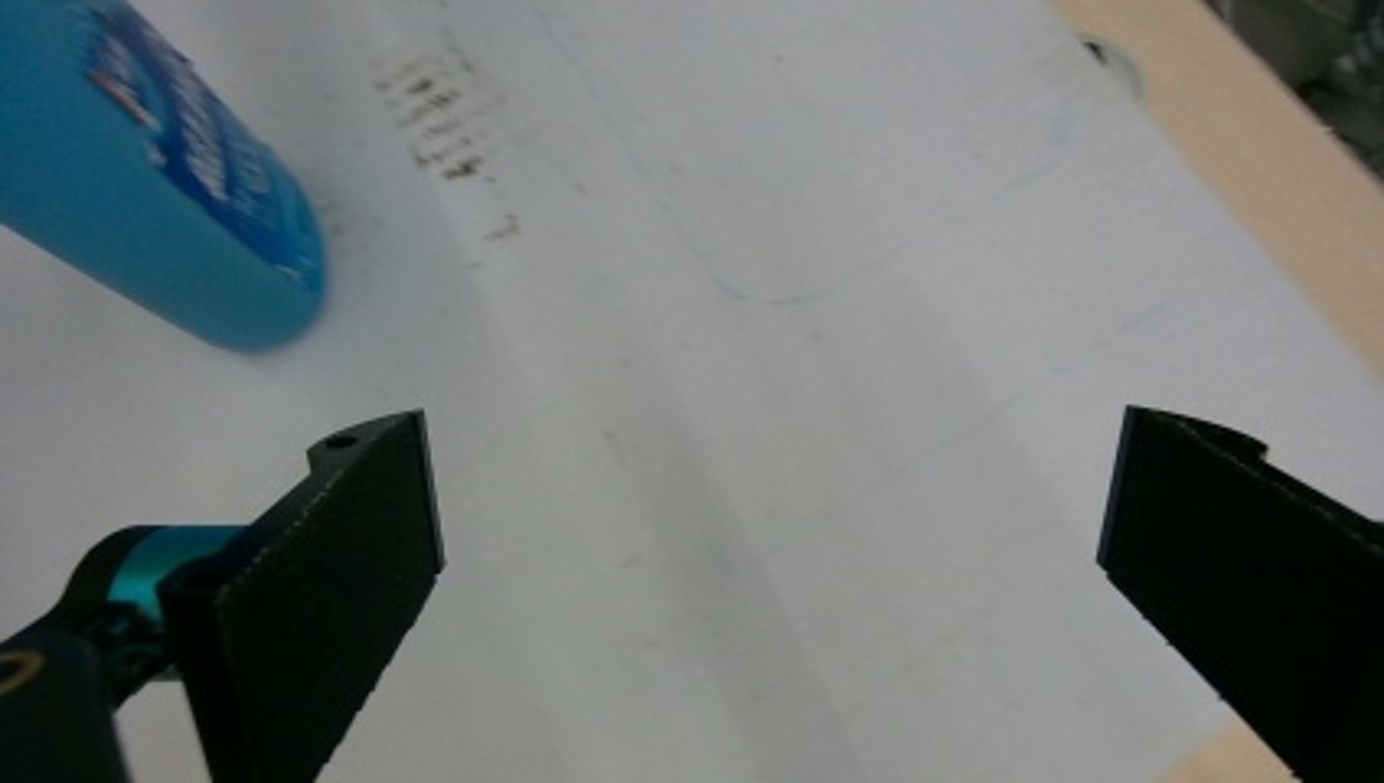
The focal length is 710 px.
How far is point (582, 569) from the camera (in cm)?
23.9
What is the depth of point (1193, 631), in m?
0.08
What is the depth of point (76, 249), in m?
0.18
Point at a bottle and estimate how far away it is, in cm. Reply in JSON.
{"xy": [151, 194], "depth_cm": 17.8}
